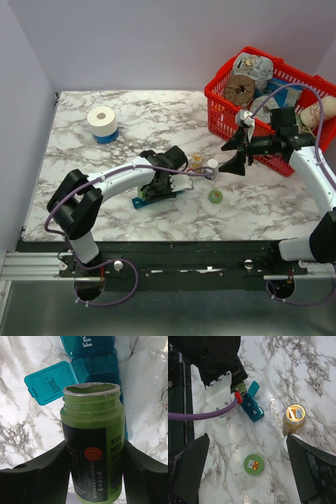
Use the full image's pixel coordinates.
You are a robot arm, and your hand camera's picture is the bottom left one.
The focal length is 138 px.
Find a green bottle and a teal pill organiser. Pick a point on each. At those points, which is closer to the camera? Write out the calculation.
Green bottle: pixel (91, 416), depth ≈ 8.6 cm
Teal pill organiser: pixel (95, 365), depth ≈ 11.8 cm
Depths: 8.6 < 11.8
Closer: green bottle
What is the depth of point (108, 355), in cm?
10.9
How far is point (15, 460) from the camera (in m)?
0.360
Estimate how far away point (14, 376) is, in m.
0.163
